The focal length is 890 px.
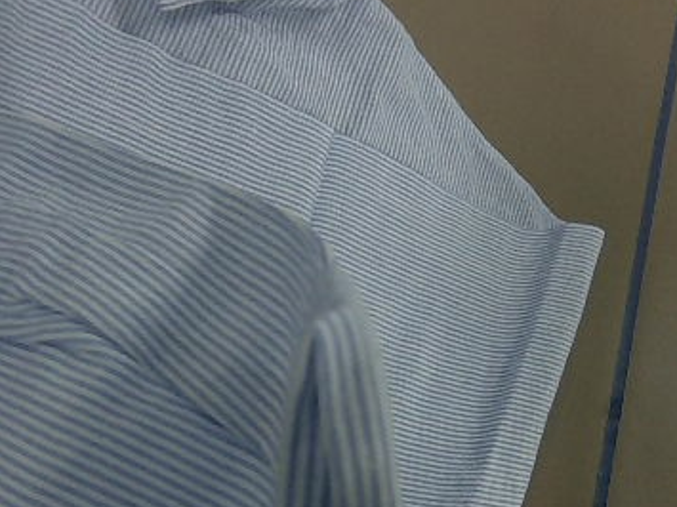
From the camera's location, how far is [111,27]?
0.334 m

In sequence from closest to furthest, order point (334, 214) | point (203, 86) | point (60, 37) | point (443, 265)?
point (60, 37) → point (203, 86) → point (334, 214) → point (443, 265)

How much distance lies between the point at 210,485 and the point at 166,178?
9.5cm

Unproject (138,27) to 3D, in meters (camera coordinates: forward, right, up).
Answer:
(0.341, -0.076, 0.085)

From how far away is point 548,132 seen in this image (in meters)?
0.481

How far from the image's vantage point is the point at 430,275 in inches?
16.23

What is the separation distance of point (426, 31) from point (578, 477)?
0.786 ft

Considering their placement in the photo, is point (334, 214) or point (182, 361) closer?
point (182, 361)

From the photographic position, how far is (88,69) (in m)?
0.325

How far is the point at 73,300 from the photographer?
263 millimetres

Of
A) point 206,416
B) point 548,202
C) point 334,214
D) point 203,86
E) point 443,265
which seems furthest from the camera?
point 548,202

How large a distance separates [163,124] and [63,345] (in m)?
0.111

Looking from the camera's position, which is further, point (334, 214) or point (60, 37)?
point (334, 214)

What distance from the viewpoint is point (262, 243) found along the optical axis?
25.3 cm

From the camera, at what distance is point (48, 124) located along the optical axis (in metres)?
0.310

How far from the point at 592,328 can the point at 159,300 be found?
292 millimetres

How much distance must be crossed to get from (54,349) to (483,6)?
0.977 feet

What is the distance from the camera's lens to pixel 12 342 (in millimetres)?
266

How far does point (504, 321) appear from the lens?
0.431 metres

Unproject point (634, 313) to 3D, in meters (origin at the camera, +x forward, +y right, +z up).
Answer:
(0.505, 0.168, -0.034)

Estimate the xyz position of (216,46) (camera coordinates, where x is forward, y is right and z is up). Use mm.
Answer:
(359, -49, 82)

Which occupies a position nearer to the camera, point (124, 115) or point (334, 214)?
point (124, 115)

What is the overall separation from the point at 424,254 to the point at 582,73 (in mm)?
169
